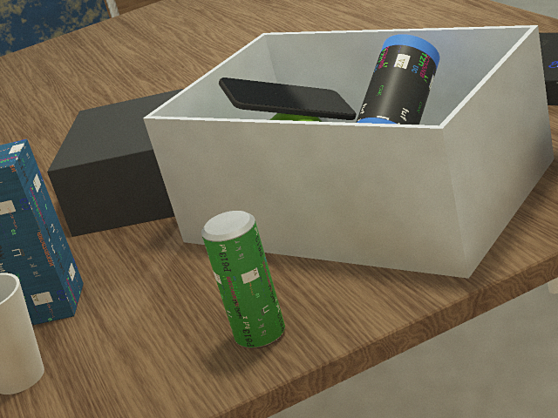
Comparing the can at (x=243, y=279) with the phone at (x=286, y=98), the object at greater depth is the phone.
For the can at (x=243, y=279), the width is 51 millimeters.
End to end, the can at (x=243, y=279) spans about 140 millimeters.
